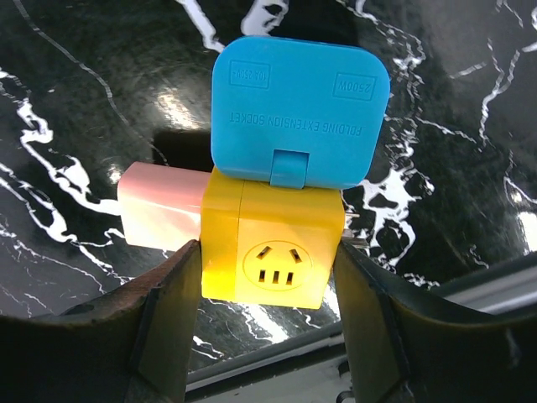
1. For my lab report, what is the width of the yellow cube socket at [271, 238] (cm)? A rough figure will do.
6 centimetres
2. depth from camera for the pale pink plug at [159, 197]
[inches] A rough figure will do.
6 inches
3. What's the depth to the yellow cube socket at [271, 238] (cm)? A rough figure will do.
14 centimetres
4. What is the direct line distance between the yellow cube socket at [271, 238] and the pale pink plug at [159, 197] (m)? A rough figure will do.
0.06 metres
